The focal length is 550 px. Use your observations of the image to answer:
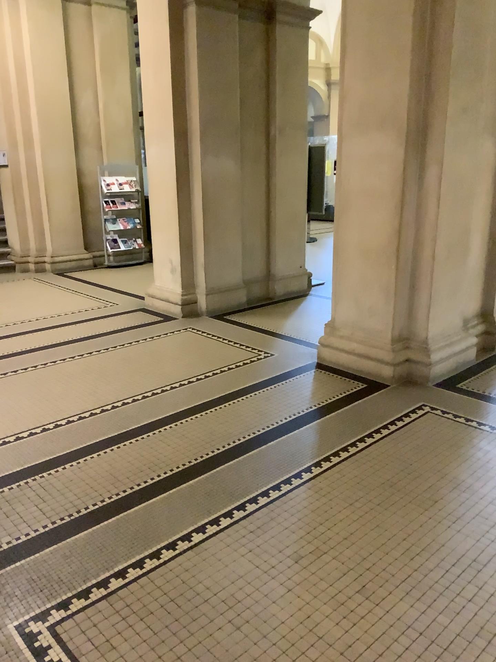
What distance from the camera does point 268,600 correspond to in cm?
201

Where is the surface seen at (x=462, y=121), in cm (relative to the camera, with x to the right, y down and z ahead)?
(150, -141, 383)

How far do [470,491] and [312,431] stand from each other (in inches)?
38.0

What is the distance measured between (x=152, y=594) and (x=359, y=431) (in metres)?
1.67

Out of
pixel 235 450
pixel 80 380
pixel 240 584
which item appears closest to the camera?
pixel 240 584

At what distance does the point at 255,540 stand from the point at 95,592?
67 cm

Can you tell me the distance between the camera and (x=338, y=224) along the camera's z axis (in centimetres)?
423

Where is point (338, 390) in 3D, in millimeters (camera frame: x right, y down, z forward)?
(656, 478, 3938)

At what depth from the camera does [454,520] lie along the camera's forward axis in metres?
2.45

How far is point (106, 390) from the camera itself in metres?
3.95

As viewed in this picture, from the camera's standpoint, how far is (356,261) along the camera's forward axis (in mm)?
4125

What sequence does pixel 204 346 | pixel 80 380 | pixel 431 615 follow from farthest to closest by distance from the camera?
1. pixel 204 346
2. pixel 80 380
3. pixel 431 615

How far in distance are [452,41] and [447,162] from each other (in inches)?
30.9

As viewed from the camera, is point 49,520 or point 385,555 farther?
point 49,520

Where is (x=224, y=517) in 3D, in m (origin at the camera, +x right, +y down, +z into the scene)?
(-0.10, 0.88, 2.49)

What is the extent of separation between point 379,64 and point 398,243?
47.6 inches

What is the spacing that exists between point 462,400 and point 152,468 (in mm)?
2146

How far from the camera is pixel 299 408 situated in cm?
364

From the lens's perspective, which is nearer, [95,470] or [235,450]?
[95,470]

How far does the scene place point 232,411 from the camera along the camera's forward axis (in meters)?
3.62

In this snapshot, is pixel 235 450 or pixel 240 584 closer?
pixel 240 584

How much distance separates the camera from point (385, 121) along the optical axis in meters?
3.78

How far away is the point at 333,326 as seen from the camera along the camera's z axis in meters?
4.45
